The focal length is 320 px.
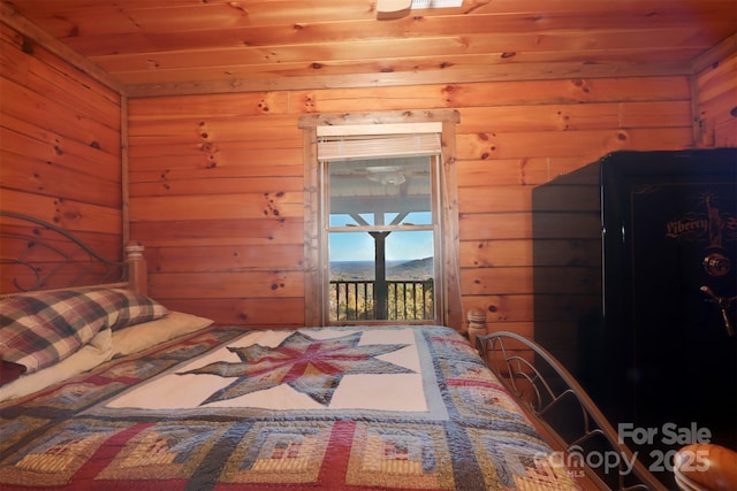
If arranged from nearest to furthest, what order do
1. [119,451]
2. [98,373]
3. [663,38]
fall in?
[119,451], [98,373], [663,38]

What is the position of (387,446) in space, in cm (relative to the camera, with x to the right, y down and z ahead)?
(4, 42, 68)

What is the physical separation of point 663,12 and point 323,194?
2188 millimetres

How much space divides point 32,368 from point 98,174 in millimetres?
1572

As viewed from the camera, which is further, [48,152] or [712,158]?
[48,152]

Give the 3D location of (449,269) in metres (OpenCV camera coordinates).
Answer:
(0.56, 0.17, 2.24)

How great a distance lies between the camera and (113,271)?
220 cm

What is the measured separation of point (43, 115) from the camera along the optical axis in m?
1.79

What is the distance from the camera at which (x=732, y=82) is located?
6.36 ft

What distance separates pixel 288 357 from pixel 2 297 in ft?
3.71

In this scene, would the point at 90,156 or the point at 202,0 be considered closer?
the point at 202,0

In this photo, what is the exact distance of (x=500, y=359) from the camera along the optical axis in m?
2.23

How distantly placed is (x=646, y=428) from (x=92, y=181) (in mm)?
3191

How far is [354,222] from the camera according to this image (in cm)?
241

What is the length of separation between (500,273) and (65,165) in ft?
9.14

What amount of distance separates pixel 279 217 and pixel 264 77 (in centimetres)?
101

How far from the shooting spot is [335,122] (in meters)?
2.30

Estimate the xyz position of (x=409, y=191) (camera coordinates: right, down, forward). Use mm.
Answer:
(305, -404, 2420)

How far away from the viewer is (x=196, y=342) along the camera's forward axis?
1.56m

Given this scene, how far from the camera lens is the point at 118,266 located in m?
2.18

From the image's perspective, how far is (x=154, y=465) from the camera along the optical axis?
0.63m

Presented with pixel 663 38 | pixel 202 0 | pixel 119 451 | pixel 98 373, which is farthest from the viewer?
pixel 663 38

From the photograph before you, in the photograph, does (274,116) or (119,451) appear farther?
(274,116)
